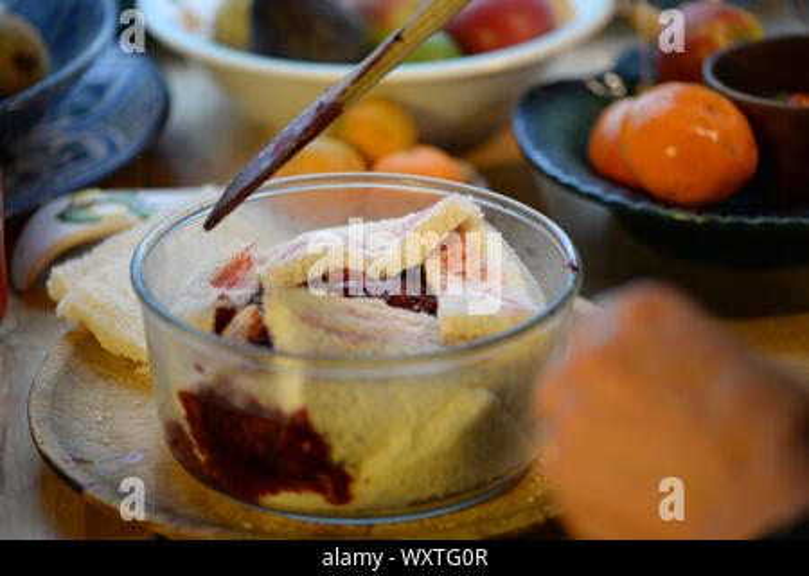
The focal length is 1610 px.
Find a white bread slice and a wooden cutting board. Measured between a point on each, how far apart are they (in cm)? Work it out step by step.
White bread slice: pixel (369, 247), depth: about 65.9 cm
Wooden cutting board: pixel (132, 441), depth: about 64.6 cm
Offset across the image: about 12.3 cm
Depth offset = 65.9 - 64.6 = 1.3 cm
Straight-line distance = sqrt(offset across the image^2 + depth offset^2) = sqrt(12.3^2 + 1.3^2) = 12.4 cm
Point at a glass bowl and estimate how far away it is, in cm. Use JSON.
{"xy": [347, 400], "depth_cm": 57.3}
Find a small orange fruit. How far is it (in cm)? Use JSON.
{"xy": [689, 144], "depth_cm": 77.7}
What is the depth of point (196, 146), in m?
1.032
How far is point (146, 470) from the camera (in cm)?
62.8
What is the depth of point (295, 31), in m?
0.959
